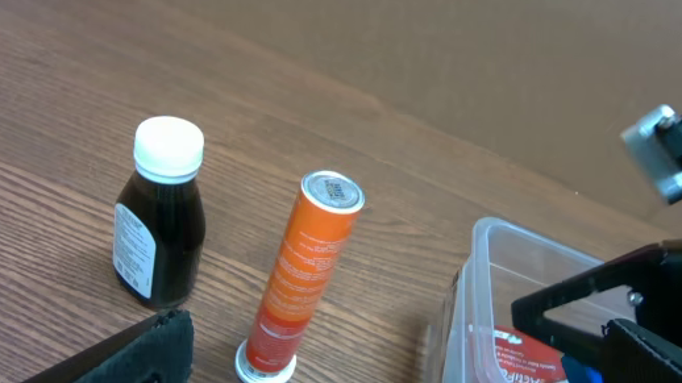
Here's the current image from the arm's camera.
From this vantage point, how far off is the container at <518, 262>? Report lengths in centimetres. Round it. Number only. Answer: 28
What planar move lines the claw up with the white cap at <170, 137>, no forward motion? Report lengths in centimetres. Round it. Answer: 11 to the left; 0 up
teleop check: sideways distance from claw to the container at <518, 262>? Report lengths in centimetres. Round it. Answer: 8 to the right
What's the spacing between the jaw tips and the bottle at <161, 224>? Report lengths in centimetres. Round it. Number only. Answer: 17
